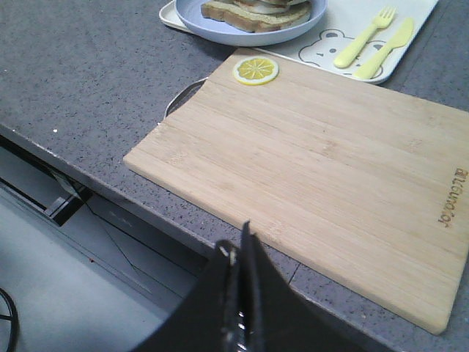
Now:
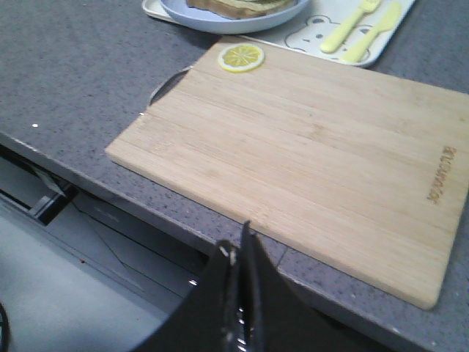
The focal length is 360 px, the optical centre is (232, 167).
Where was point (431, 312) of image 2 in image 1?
[440, 336]
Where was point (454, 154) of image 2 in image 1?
[466, 176]
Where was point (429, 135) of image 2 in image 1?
[441, 155]
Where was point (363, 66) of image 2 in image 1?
[376, 83]
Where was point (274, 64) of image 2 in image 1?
[289, 78]
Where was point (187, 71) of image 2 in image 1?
[202, 82]
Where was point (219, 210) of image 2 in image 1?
[232, 223]
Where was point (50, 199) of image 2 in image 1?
[65, 201]
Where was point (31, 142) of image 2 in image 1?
[52, 147]
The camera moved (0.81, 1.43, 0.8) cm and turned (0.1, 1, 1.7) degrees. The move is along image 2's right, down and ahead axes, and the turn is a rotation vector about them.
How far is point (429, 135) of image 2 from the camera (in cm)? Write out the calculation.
Match in image 1: (441, 155)
Lens distortion: small
Corrected for the turn = (441, 155) rotated by (-0.1, -1, -1.7) degrees = (432, 150)
Shift in y = 150 - 135 = 15 px
Pixels from centre = 150 - 167 = -17 px
Depth = (focal length × move down - pixels from centre × move ahead) / shift = (360 × 1.43 - (-17) × 0.8) / 15 = (514.8 - (-13.6)) / 15 = 528.4 / 15 = 35.2 cm
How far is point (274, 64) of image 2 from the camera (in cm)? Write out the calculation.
Match in image 1: (289, 78)
Lens distortion: small
Corrected for the turn = (289, 78) rotated by (-0.1, -1, -1.7) degrees = (280, 77)
Shift in y = 77 - 64 = 13 px
Pixels from centre = 77 - 167 = -90 px
Depth = (focal length × move down - pixels from centre × move ahead) / shift = (360 × 1.43 - (-90) × 0.8) / 13 = (514.8 - (-72)) / 13 = 586.8 / 13 = 45.1 cm
